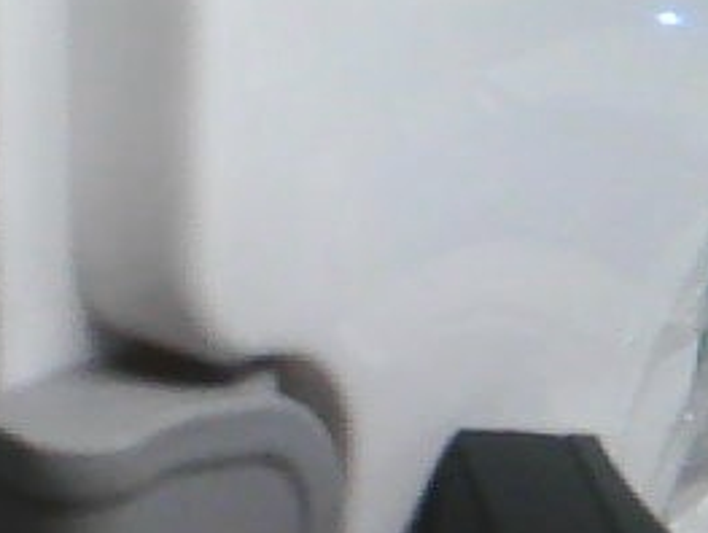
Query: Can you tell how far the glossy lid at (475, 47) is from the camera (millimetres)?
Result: approx. 104 millimetres
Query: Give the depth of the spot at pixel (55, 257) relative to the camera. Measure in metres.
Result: approx. 0.087 metres
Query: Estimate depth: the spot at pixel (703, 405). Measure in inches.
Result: approx. 7.5 inches
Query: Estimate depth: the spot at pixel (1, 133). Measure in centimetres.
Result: approx. 8.1 centimetres
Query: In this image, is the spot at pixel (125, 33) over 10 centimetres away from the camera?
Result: no
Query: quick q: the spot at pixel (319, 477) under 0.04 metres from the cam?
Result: no
